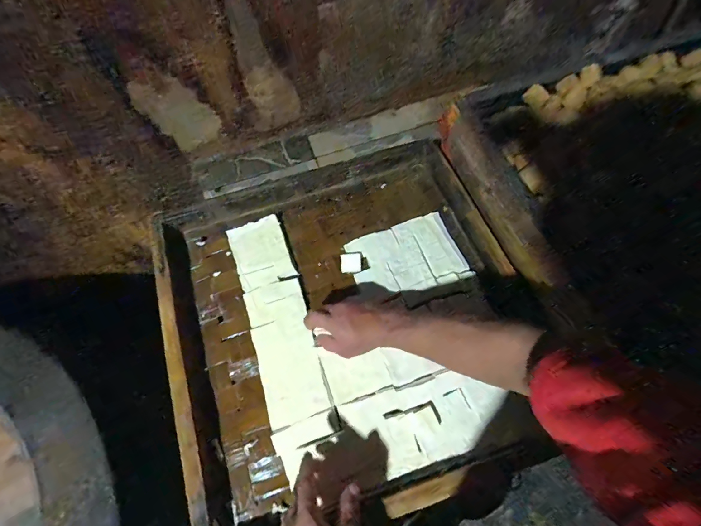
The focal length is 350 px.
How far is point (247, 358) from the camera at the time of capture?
0.632 metres

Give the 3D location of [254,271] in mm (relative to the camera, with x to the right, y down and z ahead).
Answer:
(-185, 16, 685)

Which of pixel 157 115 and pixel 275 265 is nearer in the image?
pixel 275 265

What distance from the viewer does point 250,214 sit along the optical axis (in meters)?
0.747

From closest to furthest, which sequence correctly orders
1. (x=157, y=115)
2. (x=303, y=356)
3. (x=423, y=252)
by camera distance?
1. (x=303, y=356)
2. (x=423, y=252)
3. (x=157, y=115)

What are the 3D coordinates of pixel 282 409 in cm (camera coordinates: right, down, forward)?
(-11.0, 23.7, 57.5)

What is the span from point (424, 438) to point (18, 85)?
3.315ft

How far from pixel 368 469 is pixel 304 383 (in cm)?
16.2

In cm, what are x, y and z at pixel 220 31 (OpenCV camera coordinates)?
(-29.0, -51.7, 79.5)

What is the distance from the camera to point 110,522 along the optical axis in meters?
0.636

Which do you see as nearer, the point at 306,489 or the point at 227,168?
the point at 306,489

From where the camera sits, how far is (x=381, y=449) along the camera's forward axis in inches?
21.30

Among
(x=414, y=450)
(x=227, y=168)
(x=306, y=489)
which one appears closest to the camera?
(x=306, y=489)

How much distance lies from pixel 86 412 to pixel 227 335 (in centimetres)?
33.8

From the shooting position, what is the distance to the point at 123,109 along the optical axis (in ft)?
2.643

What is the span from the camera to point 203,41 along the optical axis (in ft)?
2.641

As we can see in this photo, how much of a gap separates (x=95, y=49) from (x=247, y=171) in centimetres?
38.7

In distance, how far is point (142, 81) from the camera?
800 millimetres

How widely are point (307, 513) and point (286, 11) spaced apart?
3.176 feet

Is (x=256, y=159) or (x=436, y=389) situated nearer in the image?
(x=436, y=389)

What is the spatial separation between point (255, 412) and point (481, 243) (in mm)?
499

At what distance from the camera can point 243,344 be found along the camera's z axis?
2.099 feet

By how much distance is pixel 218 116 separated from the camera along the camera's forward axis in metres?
0.894
